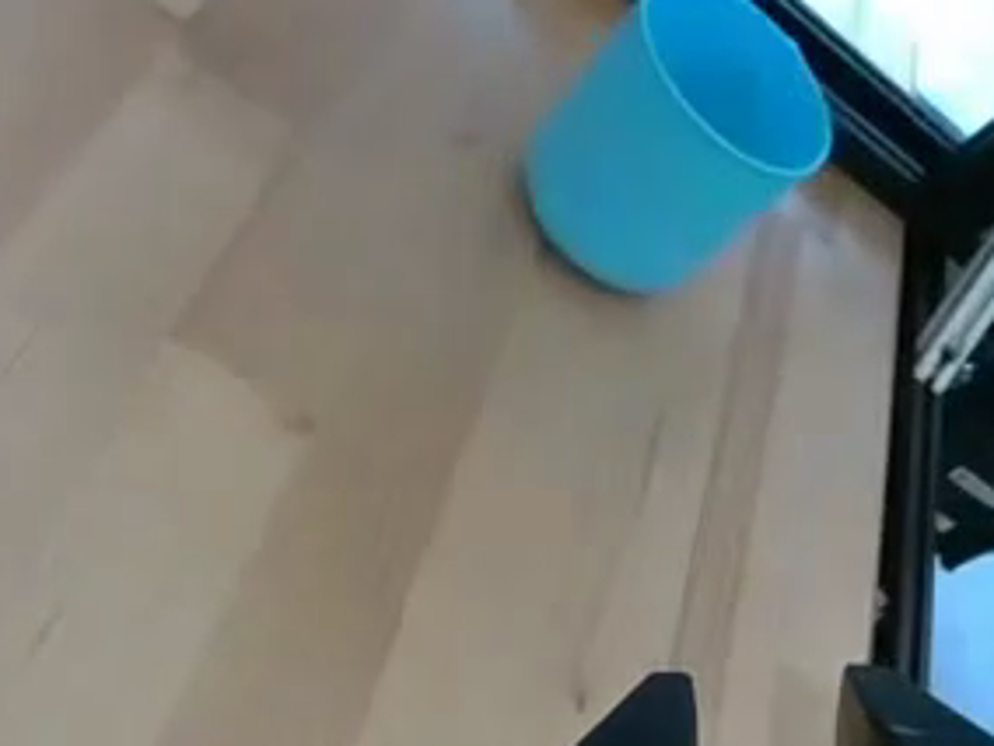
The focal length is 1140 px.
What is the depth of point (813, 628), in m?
0.442
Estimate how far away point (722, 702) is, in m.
0.399
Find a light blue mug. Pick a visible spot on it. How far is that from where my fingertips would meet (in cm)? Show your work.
Where the fingertips would meet: pixel (742, 713), depth: about 11.0 cm
Light blue mug: pixel (684, 134), depth: about 37.0 cm
Ahead = object depth - fingertip depth = 37.0 - 11.0 = 26.0 cm
Right of the fingertips: about 0.5 cm
Down from the fingertips: about -14.3 cm
Total distance = sqrt(ahead^2 + right^2 + down^2) = sqrt(26.0^2 + 0.5^2 + (-14.3)^2) = 29.7 cm
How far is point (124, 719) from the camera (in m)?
0.278
